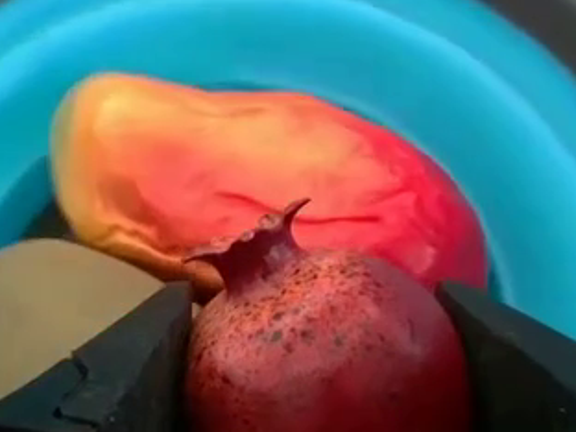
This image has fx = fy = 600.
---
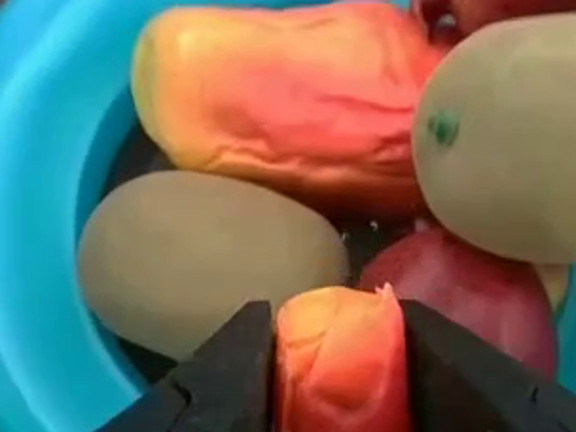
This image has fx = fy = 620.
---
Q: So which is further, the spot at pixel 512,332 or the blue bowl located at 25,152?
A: Of the spot at pixel 512,332 and the blue bowl located at 25,152, the one farther from the camera is the blue bowl located at 25,152.
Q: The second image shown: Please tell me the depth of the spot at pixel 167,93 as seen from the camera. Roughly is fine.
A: The camera is separated from the spot at pixel 167,93 by 0.16 metres.
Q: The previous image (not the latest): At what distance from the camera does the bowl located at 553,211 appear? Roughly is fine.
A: The bowl located at 553,211 lies at roughly 0.13 metres from the camera.
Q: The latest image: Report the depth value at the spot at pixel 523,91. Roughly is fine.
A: The image puts the spot at pixel 523,91 at a depth of 0.11 metres.
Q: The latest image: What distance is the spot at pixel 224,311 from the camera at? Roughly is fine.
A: Relative to the camera, the spot at pixel 224,311 sits at a depth of 0.14 metres.
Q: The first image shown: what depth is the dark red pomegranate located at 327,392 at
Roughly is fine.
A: Looking through the camera, the dark red pomegranate located at 327,392 is about 0.08 metres away.
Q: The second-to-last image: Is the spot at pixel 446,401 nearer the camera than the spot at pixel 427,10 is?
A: yes
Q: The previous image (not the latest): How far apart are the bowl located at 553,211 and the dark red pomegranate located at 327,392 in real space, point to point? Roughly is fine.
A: The actual distance between the bowl located at 553,211 and the dark red pomegranate located at 327,392 is close to 0.08 metres.
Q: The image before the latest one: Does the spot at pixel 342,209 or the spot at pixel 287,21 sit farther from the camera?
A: Of the spot at pixel 342,209 and the spot at pixel 287,21, the one farther from the camera is the spot at pixel 287,21.
